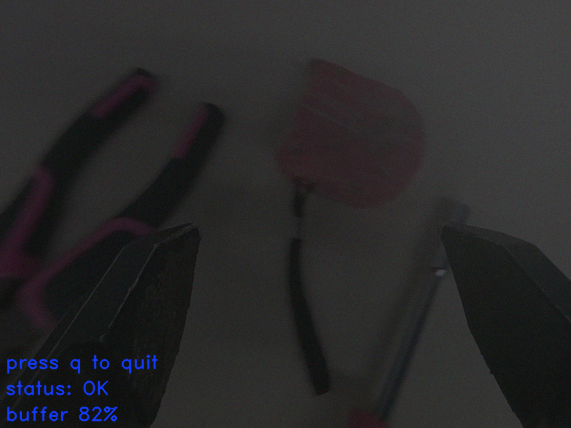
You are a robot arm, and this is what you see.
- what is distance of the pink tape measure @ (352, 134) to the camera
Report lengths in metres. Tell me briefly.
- I'd say 0.150m.
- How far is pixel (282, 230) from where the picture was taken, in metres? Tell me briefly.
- 0.143m.
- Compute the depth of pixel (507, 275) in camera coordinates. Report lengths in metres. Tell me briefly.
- The camera is 0.070m from pixel (507, 275).
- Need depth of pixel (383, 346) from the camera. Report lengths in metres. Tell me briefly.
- 0.130m.
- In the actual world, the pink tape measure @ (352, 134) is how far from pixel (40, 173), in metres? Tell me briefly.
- Around 0.125m.
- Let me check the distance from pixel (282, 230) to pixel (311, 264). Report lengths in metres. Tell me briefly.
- The distance is about 0.018m.
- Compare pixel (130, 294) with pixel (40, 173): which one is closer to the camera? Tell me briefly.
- Pixel (130, 294) is the nearer one.
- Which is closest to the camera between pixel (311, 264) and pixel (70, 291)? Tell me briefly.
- Pixel (70, 291) is closest.
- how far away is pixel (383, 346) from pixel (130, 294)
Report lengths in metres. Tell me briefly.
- Roughly 0.101m in a straight line.
